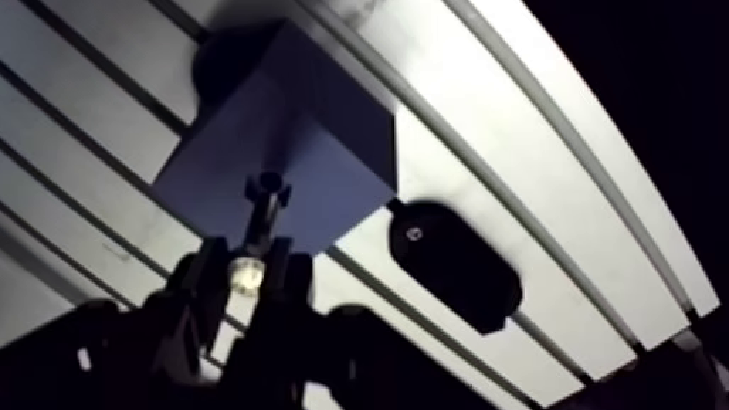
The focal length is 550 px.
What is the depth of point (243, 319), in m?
0.365
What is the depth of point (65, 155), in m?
0.300
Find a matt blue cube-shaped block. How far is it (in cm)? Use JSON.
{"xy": [294, 122], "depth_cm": 20.2}
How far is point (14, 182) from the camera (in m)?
0.314
